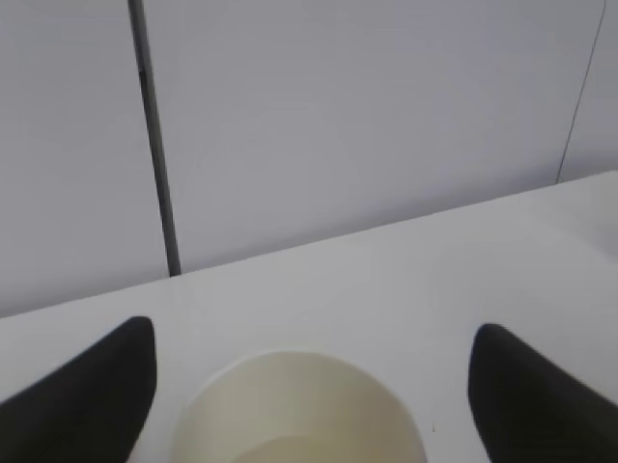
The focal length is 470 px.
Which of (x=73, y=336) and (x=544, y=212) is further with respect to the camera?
(x=544, y=212)

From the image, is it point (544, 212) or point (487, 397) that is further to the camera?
point (544, 212)

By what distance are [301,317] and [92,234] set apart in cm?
14.5

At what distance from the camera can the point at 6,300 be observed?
1.009ft

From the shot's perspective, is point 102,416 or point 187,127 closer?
point 102,416

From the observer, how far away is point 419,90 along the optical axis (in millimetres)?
369

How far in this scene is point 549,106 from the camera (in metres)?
0.442

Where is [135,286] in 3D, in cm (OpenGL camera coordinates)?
(-11.8, -4.9, -32.5)

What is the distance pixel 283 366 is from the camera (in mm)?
164

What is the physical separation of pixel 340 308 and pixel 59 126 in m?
0.199

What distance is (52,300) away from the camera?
31.9cm

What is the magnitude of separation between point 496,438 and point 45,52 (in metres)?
0.271

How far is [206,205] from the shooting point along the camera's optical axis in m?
0.331

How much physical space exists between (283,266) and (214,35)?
162 millimetres

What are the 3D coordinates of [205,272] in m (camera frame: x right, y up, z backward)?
(-0.075, -0.041, -0.340)

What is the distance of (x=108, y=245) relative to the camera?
315mm

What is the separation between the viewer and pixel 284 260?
353 millimetres

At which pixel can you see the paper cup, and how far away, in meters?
(301, 410), 0.170 meters
